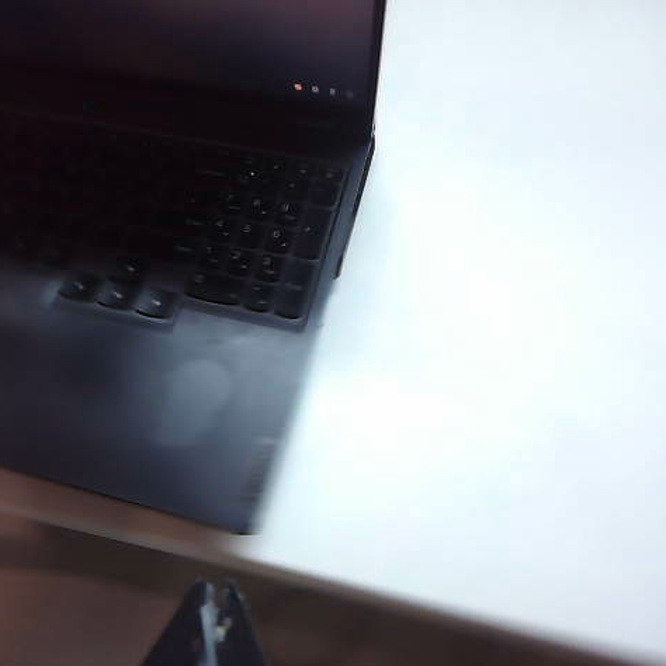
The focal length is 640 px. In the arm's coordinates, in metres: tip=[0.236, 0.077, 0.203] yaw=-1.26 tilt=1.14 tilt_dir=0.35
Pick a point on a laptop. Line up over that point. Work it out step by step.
Laptop: at (86, 204)
Where the gripper would land: below the picture
Gap right in the picture ≈ -0.112 m
Gap up in the picture ≈ 0.231 m
Picture right, in the arm's axes = (cos(yaw), sin(yaw)) = (cos(-1.26), sin(-1.26)) = (0.306, -0.952)
Picture up, in the arm's axes = (-sin(yaw), cos(yaw)) = (0.952, 0.306)
Move = gap right · picture right + gap up · picture up = -0.112 · (0.306, -0.952) + 0.231 · (0.952, 0.306) = (0.186, 0.177) m
New position = tip + move = (0.236, 0.077) + (0.186, 0.177) = (0.422, 0.254) m
Length of the move = √(0.186² + 0.177²) = 0.257 m
Lined up before moving (within 0.02 m)? 0.257 ≥ 0.02, so no
